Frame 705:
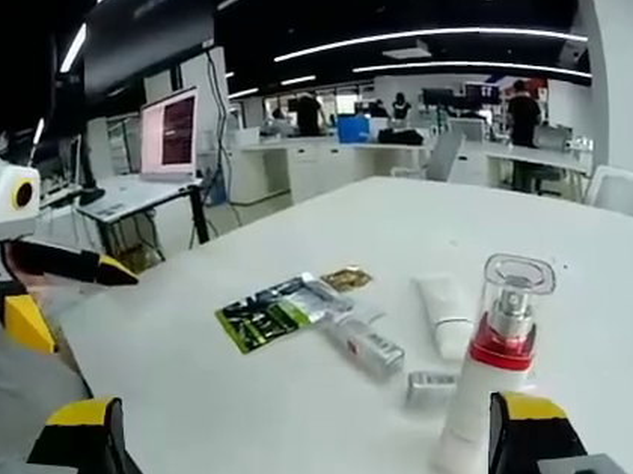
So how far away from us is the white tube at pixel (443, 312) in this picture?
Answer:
33.7 centimetres.
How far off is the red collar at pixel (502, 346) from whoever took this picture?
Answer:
13.7 centimetres.
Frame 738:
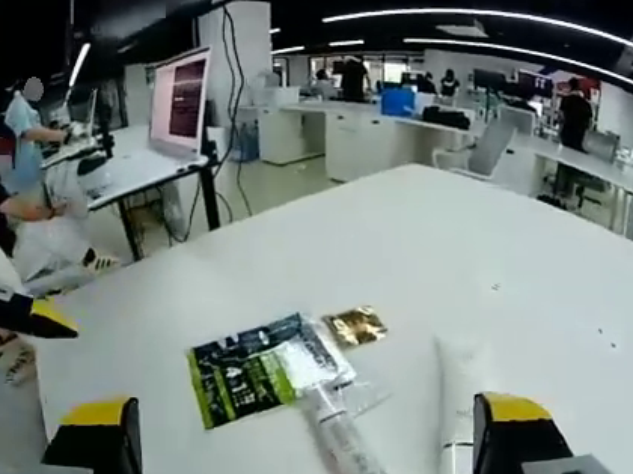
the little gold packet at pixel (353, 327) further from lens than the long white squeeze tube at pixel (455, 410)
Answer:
Yes.
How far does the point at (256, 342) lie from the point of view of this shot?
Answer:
35.0 centimetres.
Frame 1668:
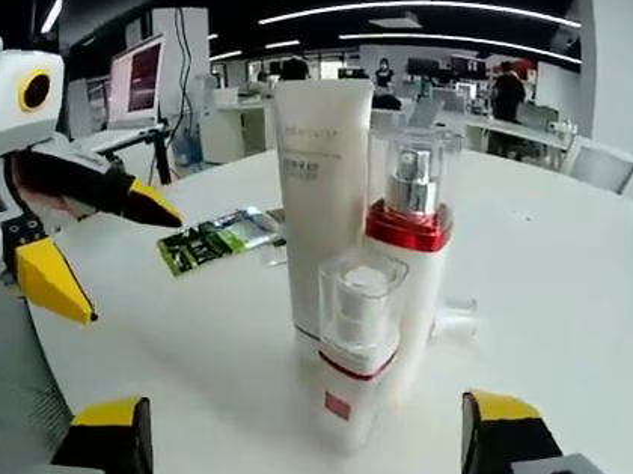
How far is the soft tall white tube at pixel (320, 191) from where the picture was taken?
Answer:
16.2 centimetres.
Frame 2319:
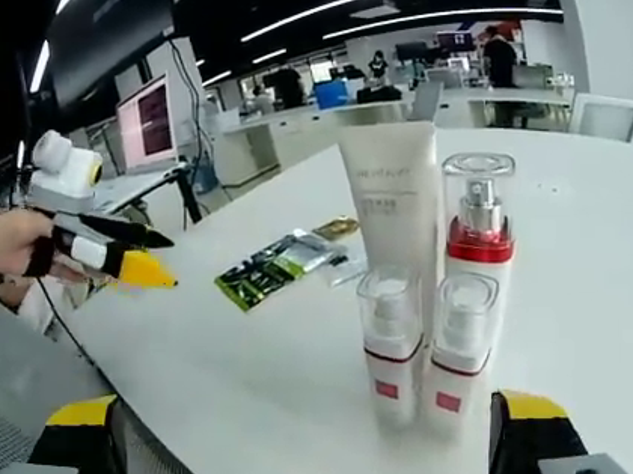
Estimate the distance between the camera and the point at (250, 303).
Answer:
37.3 centimetres.
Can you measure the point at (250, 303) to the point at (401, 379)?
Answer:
24.7 centimetres.
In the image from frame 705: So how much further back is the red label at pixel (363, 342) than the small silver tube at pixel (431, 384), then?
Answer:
6.9 centimetres.
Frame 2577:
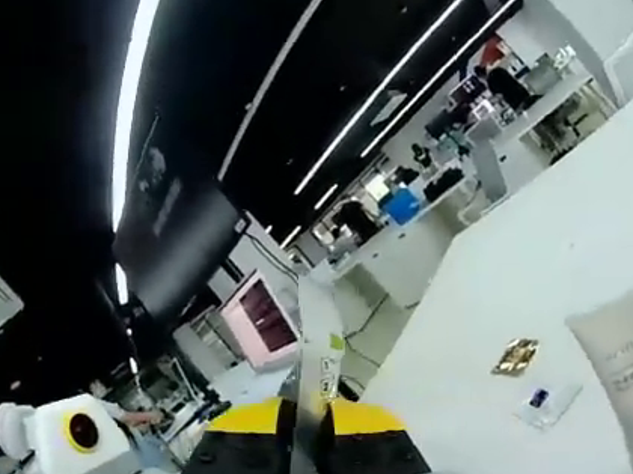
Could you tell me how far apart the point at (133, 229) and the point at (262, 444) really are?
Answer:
92.1 centimetres.
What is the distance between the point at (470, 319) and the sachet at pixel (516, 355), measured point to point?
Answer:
20.0 centimetres.
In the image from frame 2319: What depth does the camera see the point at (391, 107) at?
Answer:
261.7 centimetres.
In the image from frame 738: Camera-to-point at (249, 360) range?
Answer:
32.5 centimetres.
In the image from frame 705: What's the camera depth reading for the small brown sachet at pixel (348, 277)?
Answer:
49.6 centimetres.
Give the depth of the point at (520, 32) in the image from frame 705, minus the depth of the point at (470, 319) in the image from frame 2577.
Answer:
266.1 centimetres.
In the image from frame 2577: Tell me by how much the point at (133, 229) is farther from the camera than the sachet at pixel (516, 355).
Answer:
46.8 centimetres.
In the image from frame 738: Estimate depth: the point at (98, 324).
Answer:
36.9 centimetres.
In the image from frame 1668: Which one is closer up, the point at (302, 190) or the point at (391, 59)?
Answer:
The point at (302, 190).
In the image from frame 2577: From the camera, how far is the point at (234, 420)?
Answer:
8.5 centimetres.
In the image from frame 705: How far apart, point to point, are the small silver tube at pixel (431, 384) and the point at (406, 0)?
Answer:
450.6 centimetres.
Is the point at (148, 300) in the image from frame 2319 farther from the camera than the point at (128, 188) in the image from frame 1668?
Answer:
Yes.
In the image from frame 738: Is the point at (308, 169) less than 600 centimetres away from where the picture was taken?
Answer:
Yes.
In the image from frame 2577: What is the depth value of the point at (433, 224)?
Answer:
271.0 centimetres.
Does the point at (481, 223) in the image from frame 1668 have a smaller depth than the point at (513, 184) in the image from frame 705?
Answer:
Yes.
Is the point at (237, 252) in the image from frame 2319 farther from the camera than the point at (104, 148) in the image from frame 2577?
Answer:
No.
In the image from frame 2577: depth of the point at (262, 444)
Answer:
7.4 centimetres.
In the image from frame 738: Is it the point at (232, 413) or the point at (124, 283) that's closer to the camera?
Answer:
The point at (232, 413).
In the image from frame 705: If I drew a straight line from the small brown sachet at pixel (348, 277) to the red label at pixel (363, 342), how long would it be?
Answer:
19.4 centimetres.
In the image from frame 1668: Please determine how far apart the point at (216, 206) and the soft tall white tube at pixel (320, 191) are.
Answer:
39.8 centimetres.
